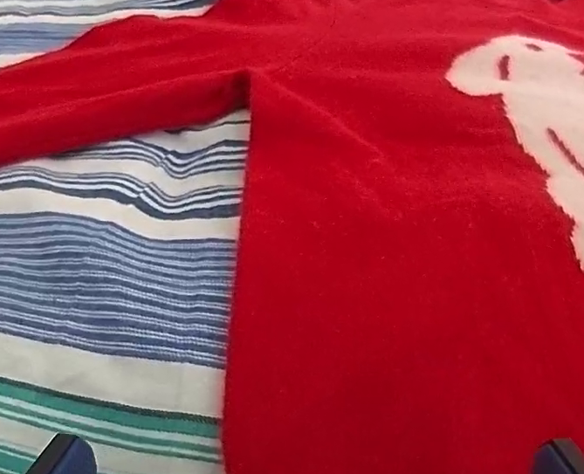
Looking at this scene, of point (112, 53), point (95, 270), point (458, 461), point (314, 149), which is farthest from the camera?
point (112, 53)

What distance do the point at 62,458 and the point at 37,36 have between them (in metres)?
0.318

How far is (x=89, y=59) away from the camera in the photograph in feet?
0.896

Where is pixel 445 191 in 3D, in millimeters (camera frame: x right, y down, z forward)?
(57, -17, 193)

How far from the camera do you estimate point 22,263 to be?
0.177 meters

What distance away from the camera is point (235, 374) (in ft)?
0.475

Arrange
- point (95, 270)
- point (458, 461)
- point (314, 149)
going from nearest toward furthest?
1. point (458, 461)
2. point (95, 270)
3. point (314, 149)

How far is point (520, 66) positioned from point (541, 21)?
8.4 cm

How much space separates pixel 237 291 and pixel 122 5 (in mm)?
274

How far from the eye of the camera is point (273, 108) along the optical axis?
226 millimetres

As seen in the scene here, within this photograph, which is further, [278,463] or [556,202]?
[556,202]

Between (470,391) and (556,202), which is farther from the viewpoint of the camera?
(556,202)

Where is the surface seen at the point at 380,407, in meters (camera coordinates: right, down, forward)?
(0.024, 0.045, 0.137)

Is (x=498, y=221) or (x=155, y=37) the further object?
(x=155, y=37)

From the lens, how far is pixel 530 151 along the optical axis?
0.215 m

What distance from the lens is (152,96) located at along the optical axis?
0.236 m

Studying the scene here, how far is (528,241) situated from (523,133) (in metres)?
0.073

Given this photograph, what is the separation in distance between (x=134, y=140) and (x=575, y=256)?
0.185 meters

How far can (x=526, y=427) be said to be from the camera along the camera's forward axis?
13.1 centimetres

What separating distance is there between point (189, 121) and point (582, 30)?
281 millimetres

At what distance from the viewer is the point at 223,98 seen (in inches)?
9.45

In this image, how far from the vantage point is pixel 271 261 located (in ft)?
0.562

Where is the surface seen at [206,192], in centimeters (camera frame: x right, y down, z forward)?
(-3.3, -1.7, 20.3)
